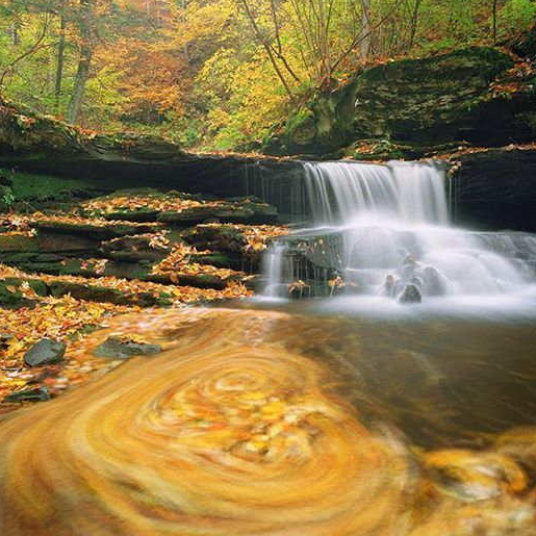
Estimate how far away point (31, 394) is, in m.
2.990
